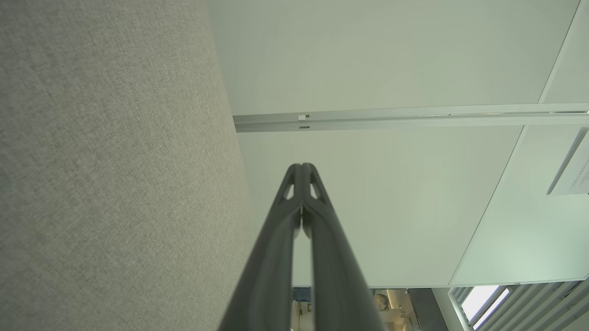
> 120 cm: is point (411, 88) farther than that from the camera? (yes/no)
no
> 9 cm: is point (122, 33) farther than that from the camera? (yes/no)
yes
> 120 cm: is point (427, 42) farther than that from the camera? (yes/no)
no
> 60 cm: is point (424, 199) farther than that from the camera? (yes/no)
yes
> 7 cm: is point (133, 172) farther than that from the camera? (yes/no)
yes
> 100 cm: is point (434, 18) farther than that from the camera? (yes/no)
no
